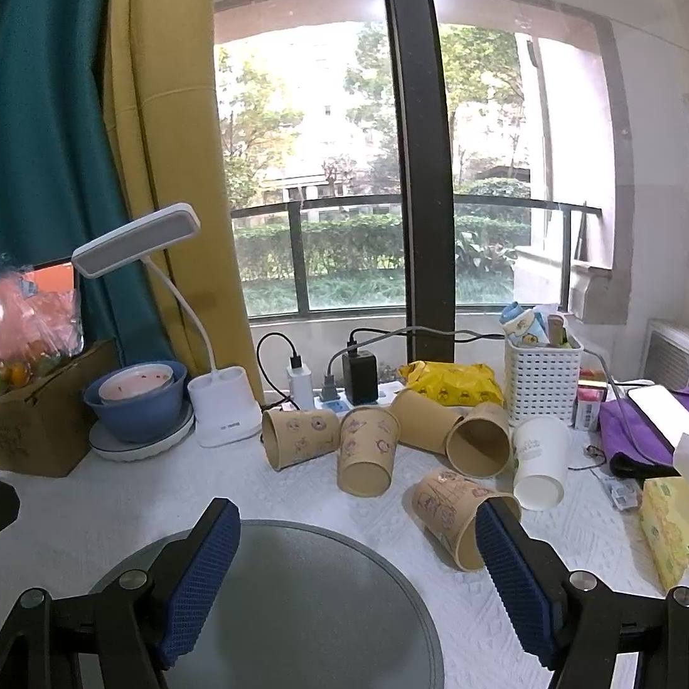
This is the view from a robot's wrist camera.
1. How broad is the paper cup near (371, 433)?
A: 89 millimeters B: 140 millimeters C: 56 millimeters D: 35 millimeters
C: 56 millimeters
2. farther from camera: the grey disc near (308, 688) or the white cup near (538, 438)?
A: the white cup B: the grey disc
A: the white cup
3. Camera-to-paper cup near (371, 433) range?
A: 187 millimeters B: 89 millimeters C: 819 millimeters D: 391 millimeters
D: 391 millimeters
